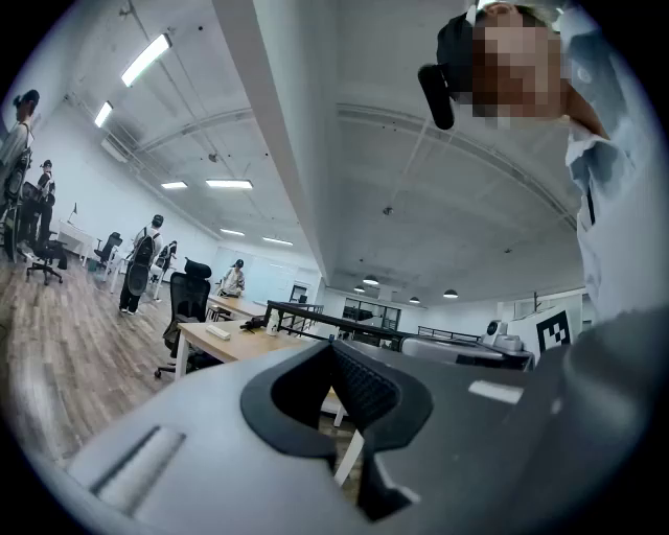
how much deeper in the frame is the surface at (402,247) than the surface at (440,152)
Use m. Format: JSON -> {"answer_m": 3.03}
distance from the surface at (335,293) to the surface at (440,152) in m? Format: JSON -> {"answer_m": 6.27}
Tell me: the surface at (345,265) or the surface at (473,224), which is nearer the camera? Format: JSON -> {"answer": "surface at (473,224)"}
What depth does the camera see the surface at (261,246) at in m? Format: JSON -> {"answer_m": 6.50}
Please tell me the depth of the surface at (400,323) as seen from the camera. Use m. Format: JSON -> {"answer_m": 6.70}
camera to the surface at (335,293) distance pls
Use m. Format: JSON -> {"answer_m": 7.10}
